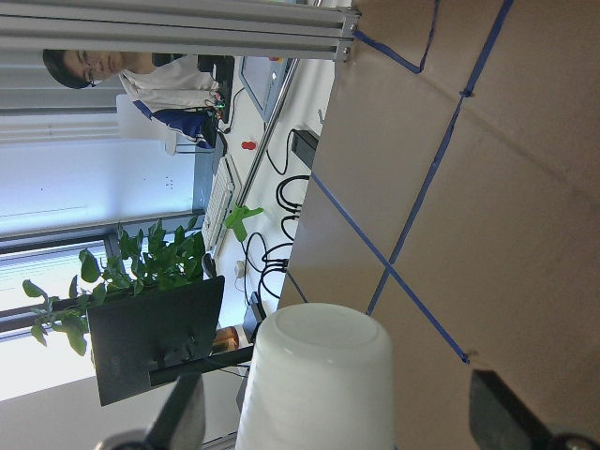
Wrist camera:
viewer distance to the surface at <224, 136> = 1.341 m
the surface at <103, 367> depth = 1.099 m
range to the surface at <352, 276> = 0.693 m
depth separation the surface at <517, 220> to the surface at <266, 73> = 0.531 m
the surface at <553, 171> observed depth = 0.384 m
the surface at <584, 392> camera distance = 0.389 m
